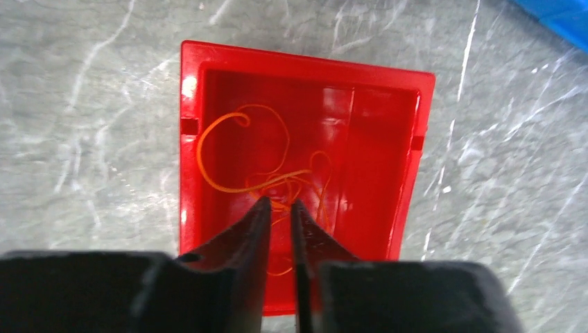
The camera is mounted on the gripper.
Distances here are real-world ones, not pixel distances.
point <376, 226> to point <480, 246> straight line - 17.5 cm
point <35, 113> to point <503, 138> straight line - 35.2 cm
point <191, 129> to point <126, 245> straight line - 13.7 cm
